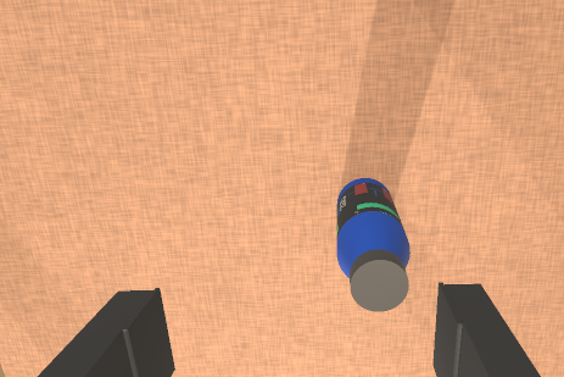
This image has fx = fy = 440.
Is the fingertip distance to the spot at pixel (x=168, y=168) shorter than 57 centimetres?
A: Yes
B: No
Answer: A
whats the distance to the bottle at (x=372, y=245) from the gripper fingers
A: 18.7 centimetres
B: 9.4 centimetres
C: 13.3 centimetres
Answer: C
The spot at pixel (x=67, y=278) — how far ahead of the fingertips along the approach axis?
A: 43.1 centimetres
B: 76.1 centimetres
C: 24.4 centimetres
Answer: C
